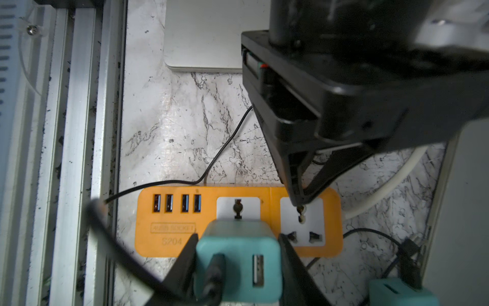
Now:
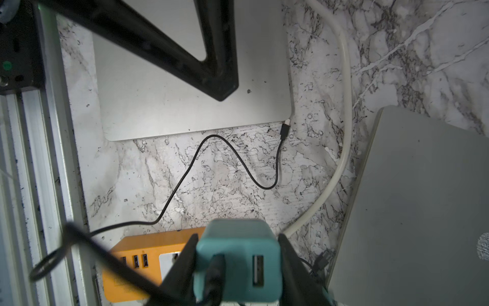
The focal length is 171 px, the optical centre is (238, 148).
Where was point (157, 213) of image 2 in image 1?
[207, 160]
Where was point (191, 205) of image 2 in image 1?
[250, 156]
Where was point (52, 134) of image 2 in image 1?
[99, 57]
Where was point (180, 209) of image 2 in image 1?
[236, 160]
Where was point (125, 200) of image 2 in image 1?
[171, 140]
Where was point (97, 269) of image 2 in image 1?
[119, 225]
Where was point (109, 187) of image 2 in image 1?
[154, 123]
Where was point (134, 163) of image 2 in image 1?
[188, 100]
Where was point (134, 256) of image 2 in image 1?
[184, 198]
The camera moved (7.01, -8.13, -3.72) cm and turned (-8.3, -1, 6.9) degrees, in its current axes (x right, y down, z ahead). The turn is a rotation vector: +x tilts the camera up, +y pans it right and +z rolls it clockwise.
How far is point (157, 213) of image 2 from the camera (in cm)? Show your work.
Same point in image 1: (207, 160)
Lens distortion: small, but non-square pixels can throw off triangulation
Depth ≈ 20.4 cm
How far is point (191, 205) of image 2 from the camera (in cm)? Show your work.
Same point in image 1: (250, 156)
Lens distortion: small
Corrected for the turn = (250, 156) rotated by (8.3, 1, -6.9) degrees = (252, 130)
Disparity in y = 130 - 205 = -75 px
Pixels from centre = 130 - 148 = -18 px
Depth = (focal length · move down - pixels from centre · move ahead) / disparity = (171 · (-8.13) - (-18) · (-3.72)) / (-75) = (-1390.23 - 66.96) / (-75) = -1457.19 / (-75) = 19.4 cm
